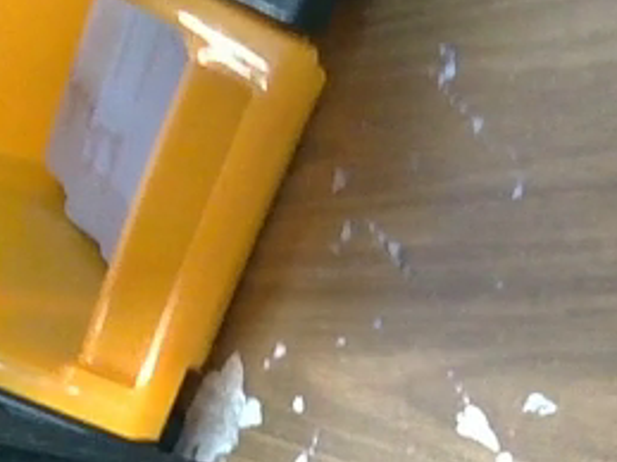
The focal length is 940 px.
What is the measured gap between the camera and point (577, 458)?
7.22 inches

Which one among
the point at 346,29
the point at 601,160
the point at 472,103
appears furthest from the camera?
the point at 346,29

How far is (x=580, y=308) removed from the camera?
0.19 meters

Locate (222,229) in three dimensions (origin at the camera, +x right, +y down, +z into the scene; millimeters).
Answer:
(-22, 0, 252)

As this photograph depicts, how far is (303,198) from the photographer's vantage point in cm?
27.3

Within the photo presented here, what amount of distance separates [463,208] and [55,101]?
0.21 m

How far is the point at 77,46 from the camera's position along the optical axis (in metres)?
0.37

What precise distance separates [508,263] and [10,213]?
0.678 feet

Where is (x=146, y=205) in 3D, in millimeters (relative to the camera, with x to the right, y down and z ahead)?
(-40, -6, 248)

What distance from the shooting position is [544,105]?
205mm

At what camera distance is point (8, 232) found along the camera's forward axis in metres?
0.34

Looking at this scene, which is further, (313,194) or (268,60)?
(313,194)

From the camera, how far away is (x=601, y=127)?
0.19 meters

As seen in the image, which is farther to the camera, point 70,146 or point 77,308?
point 70,146

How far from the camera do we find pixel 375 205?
247 mm

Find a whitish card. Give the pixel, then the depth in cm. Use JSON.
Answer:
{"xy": [127, 98], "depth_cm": 33.3}

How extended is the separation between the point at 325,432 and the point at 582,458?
0.09 meters

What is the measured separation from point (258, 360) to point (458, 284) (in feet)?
0.27
